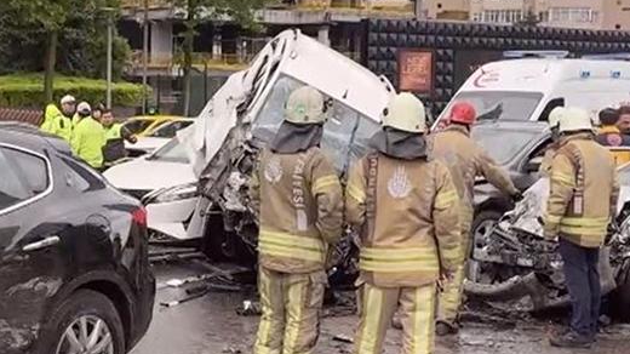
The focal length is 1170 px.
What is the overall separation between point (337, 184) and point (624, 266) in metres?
3.60

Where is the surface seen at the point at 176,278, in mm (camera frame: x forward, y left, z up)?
(10557, 1255, -912)

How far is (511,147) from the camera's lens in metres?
12.2

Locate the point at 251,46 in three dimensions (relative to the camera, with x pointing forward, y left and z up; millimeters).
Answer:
(58916, 3230, 6603)

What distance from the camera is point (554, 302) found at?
30.1 feet

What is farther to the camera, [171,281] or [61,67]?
[61,67]

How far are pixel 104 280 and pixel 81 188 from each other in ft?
1.60

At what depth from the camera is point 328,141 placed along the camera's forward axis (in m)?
10.1

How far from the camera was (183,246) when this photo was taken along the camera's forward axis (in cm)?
1101

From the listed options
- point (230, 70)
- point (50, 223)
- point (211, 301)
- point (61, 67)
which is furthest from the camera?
point (230, 70)

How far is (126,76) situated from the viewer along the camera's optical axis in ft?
160

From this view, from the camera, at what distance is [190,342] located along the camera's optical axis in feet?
26.8

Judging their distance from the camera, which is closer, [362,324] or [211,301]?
[362,324]

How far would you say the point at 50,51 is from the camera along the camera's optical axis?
27636 millimetres

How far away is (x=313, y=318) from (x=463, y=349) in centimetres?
217

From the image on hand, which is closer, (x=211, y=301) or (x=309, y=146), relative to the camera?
(x=309, y=146)

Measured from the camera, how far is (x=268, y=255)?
6.37m

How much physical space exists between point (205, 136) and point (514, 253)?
109 inches

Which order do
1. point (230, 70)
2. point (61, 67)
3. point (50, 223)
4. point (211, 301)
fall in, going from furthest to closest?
1. point (230, 70)
2. point (61, 67)
3. point (211, 301)
4. point (50, 223)

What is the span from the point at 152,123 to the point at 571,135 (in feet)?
50.0

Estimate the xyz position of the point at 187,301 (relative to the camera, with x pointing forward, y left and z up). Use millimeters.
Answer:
(9658, 1057, -1022)

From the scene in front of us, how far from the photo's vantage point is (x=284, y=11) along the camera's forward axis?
192 ft

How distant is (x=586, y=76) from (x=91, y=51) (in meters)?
25.8
